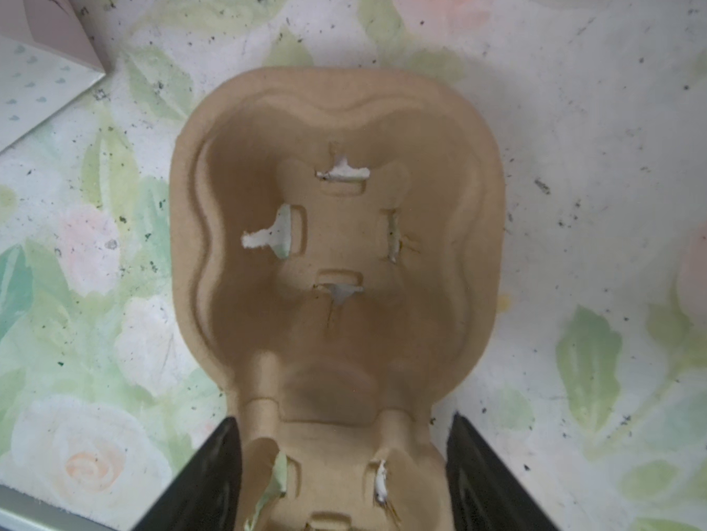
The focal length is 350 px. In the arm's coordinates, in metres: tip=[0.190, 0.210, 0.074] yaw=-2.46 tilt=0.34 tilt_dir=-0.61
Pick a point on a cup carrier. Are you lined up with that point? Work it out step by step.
Cup carrier: pixel (341, 239)
Where the gripper would land: (353, 332)
Gap right in the image: about -0.005 m
Gap up in the image: about 0.040 m
Image right, in the arm's axes = (cos(yaw), sin(yaw)) = (cos(-2.46), sin(-2.46)) = (-0.777, -0.630)
Image up, in the arm's axes = (-sin(yaw), cos(yaw)) = (0.630, -0.777)
Move = gap right * image right + gap up * image up = -0.005 * (-0.777, -0.630) + 0.040 * (0.630, -0.777) = (0.029, -0.028) m
Target = tip + move = (0.190, 0.210) + (0.029, -0.028) = (0.219, 0.182) m
Distance to move = sqrt(0.029^2 + (-0.028)^2) = 0.040 m
Lined up (within 0.02 m)? 0.040 >= 0.02, so no
